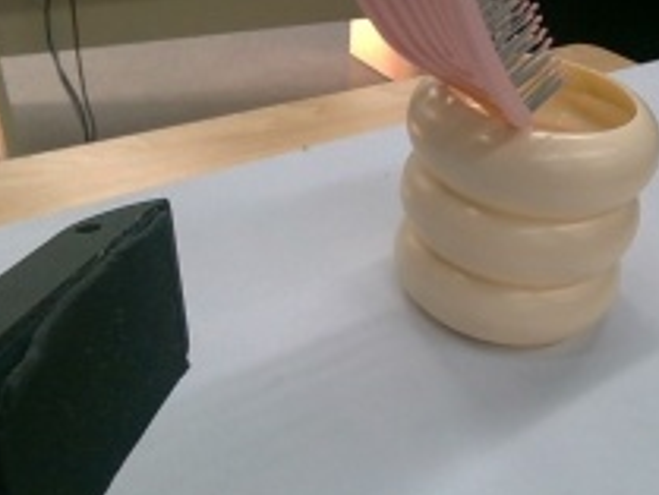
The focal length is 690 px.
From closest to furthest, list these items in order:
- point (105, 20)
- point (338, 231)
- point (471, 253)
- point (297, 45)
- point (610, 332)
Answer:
point (471, 253) → point (610, 332) → point (338, 231) → point (105, 20) → point (297, 45)

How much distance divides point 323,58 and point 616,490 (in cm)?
223.0

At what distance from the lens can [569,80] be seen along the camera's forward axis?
11.38 inches

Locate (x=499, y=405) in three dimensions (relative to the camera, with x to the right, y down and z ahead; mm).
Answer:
(67, 62, 263)

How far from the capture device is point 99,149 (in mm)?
455

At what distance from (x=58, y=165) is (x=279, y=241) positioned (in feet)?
0.555

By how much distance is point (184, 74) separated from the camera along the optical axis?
2.210 metres

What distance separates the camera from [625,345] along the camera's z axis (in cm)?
28.9

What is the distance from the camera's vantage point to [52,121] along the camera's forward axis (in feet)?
6.239

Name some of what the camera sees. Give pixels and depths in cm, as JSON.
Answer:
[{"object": "cream holder", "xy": [521, 212], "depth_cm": 24.4}]

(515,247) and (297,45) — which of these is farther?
(297,45)

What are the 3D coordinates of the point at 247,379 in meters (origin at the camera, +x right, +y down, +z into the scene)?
(-0.030, 0.051, 0.275)

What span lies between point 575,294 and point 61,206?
0.908 feet

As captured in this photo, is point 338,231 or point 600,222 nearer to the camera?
point 600,222

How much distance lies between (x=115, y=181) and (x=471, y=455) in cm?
27.2

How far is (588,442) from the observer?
9.74 inches

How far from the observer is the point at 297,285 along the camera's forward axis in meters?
0.320

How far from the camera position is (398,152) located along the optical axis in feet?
1.386
